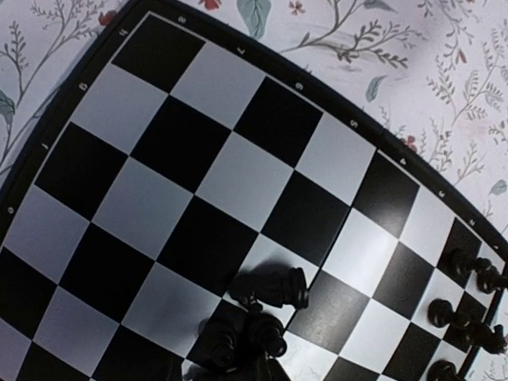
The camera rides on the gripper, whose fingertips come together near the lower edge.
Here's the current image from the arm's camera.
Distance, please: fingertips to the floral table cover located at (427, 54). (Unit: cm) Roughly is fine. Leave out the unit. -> 22
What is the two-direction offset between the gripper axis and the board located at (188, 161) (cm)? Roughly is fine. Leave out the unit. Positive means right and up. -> (-1, 5)
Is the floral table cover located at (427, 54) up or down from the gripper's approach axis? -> up
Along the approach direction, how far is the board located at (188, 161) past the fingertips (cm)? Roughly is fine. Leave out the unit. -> 7
